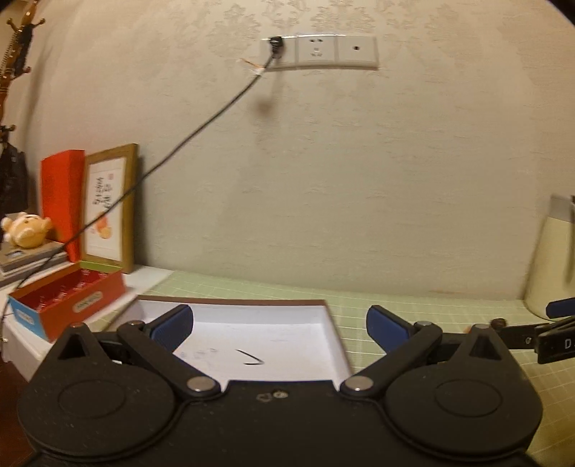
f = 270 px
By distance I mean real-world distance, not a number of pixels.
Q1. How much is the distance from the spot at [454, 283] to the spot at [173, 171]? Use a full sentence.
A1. A straight line from the spot at [454, 283] to the spot at [173, 171] would be 731 millimeters long.

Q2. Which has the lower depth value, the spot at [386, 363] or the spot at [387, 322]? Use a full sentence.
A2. Measured from the camera, the closer of the spot at [386, 363] and the spot at [387, 322] is the spot at [386, 363].

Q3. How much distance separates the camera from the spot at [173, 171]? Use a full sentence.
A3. The spot at [173, 171] is at a depth of 624 millimeters.

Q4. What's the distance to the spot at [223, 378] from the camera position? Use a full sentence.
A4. The camera sees the spot at [223, 378] at a depth of 302 millimeters.

